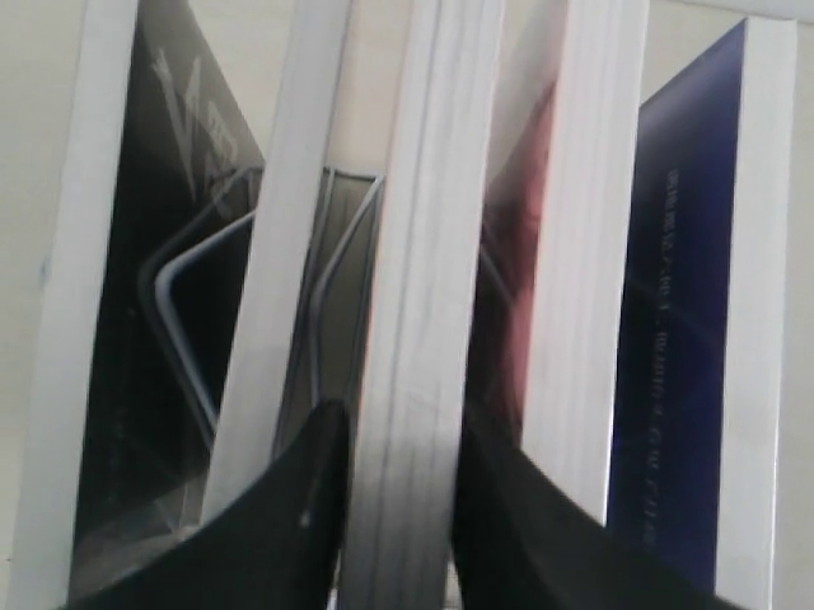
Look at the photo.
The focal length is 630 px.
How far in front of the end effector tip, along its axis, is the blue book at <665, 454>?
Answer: 1.4 cm.
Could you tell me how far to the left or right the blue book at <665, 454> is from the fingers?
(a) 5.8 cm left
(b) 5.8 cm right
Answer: (b) 5.8 cm right
